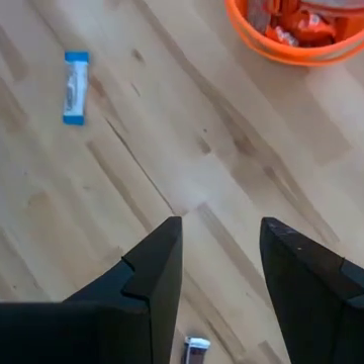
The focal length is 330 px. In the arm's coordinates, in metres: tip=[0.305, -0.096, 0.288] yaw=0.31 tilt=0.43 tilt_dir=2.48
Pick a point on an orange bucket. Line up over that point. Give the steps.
Orange bucket: at (313, 31)
Where the gripper would land: (268, 195)
Gap right in the image ≈ 0.044 m
Gap up in the image ≈ 0.155 m
Image right, in the arm's axes = (cos(yaw), sin(yaw)) = (cos(0.31), sin(0.31)) = (0.952, 0.305)
Image up, in the arm's axes = (-sin(yaw), cos(yaw)) = (-0.305, 0.952)
Move = gap right * image right + gap up * image up = 0.044 * (0.952, 0.305) + 0.155 * (-0.305, 0.952) = (-0.005, 0.161) m
Target = tip + move = (0.305, -0.096) + (-0.005, 0.161) = (0.300, 0.065) m
Length of the move = sqrt((-0.005)^2 + 0.161^2) = 0.161 m
Lined up to begin with (within 0.02 m)? 0.161 >= 0.02, so no
